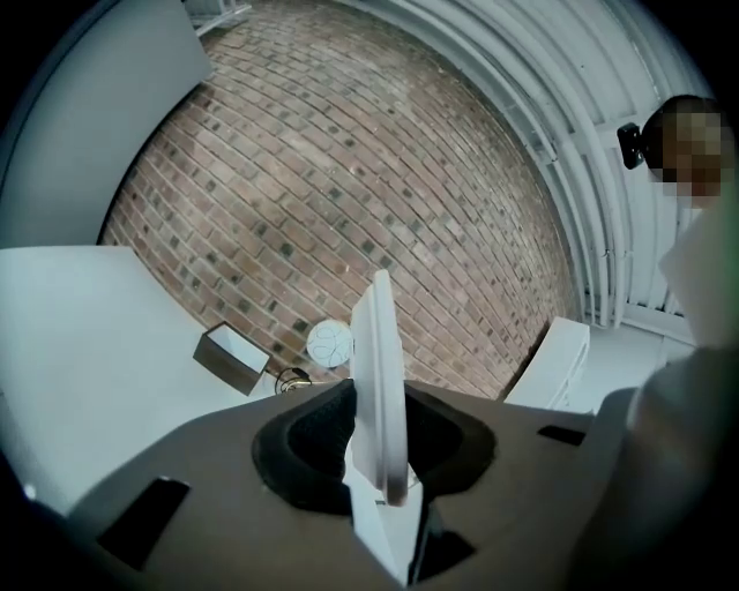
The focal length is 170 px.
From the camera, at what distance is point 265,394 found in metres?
0.46

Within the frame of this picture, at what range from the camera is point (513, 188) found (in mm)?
682

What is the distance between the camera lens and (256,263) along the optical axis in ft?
1.61

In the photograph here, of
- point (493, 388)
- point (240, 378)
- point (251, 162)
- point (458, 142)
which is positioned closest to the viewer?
point (240, 378)

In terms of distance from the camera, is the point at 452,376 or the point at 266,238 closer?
the point at 266,238

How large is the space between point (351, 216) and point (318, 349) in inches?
16.40

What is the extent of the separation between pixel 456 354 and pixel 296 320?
2.325ft

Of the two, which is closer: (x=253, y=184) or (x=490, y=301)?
(x=253, y=184)

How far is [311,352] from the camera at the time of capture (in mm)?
433

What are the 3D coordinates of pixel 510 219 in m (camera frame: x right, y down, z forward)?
(0.713, -0.374, 0.704)

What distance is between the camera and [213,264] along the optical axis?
450 millimetres

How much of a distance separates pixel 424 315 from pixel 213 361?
28.19 inches

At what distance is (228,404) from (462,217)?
100.5 cm

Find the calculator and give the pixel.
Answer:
[379,368]

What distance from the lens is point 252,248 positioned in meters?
0.48

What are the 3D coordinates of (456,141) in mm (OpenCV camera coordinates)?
(376, -665, 568)

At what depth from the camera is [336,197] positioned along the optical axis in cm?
51.5

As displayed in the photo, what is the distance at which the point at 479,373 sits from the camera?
2.676 feet
